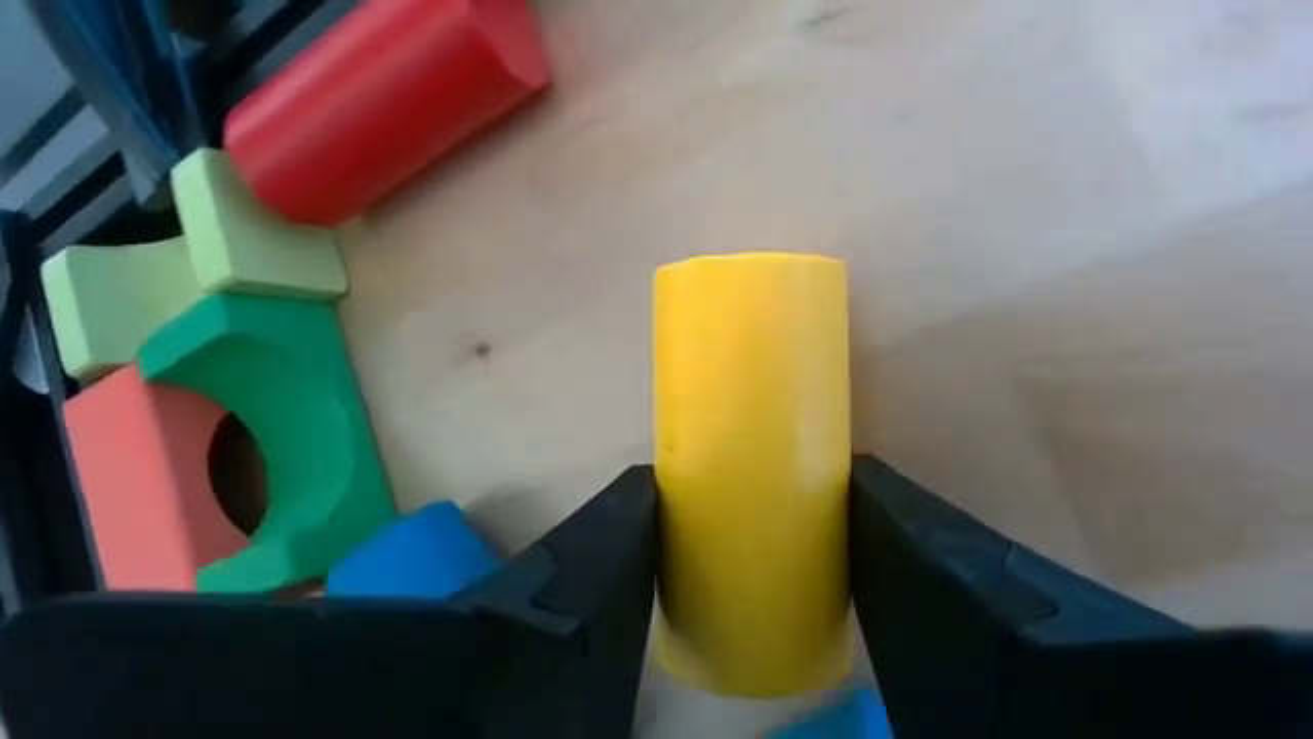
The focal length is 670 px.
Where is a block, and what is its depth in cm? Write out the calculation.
Location: (749, 462)
Opposite edges: (750, 253), (753, 696)
Span in pixels = sqrt((753 - 750)^2 + (696 - 253)^2) = 443 px
Real span ≈ 6.2 cm
Distance from the camera = focal length * real span / span in pixels = 670 * 6.2 / 443 = 9.4 cm
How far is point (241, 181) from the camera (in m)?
0.143
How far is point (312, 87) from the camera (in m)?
0.130
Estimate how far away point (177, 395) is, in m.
0.151
